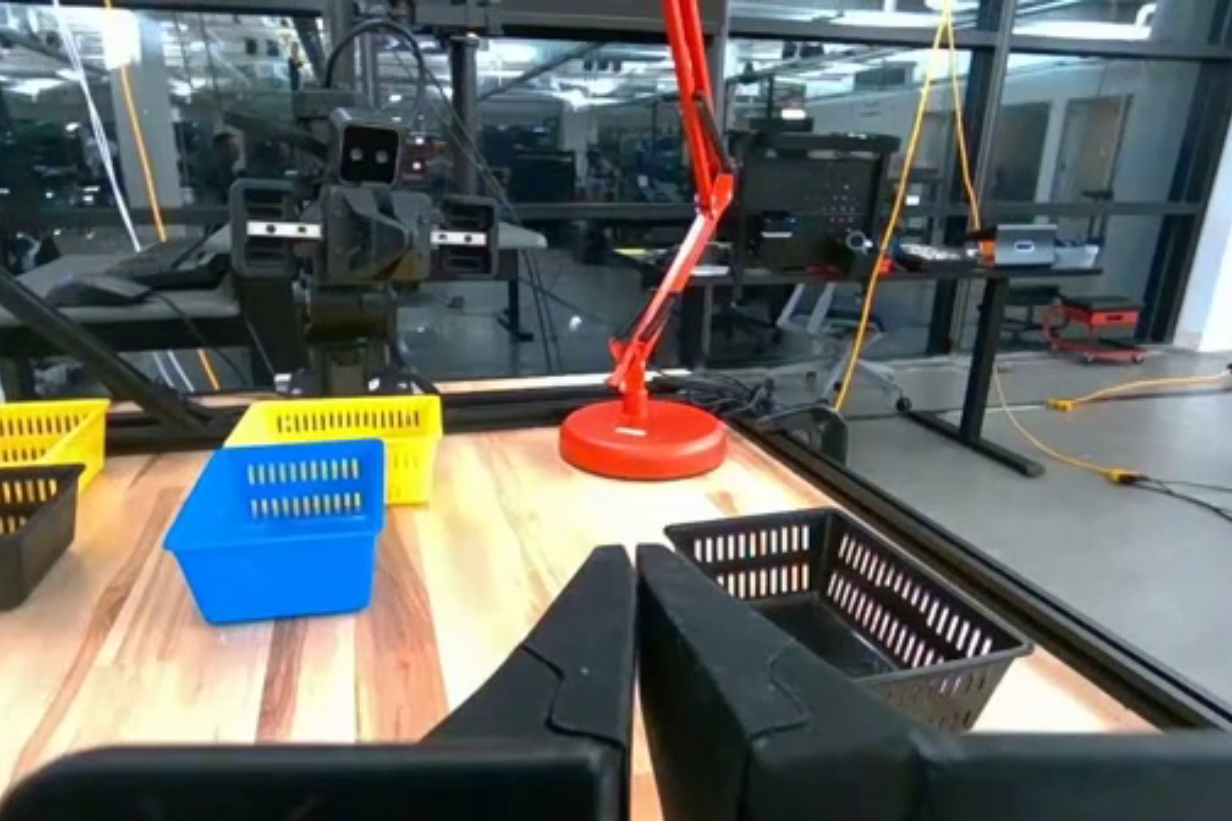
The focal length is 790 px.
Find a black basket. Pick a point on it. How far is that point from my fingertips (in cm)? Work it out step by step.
Where the fingertips would meet: pixel (640, 573), depth ≈ 10.9 cm
Black basket: pixel (817, 572), depth ≈ 47.9 cm
Ahead = object depth − fingertip depth = 47.9 − 10.9 = 37.0 cm
Right of the fingertips ≈ 14.4 cm
Down from the fingertips ≈ 6.3 cm
Total distance = √(ahead² + right² + down²) = √(37.0² + 14.4² + 6.3²) = 40.2 cm
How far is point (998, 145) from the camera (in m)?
4.045
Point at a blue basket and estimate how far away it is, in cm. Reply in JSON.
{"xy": [311, 575], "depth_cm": 44.3}
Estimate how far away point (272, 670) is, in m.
0.409
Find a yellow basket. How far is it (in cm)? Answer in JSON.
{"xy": [404, 419], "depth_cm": 66.7}
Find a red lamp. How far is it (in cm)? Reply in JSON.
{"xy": [636, 438], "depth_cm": 67.9}
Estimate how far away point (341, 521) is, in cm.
56.0
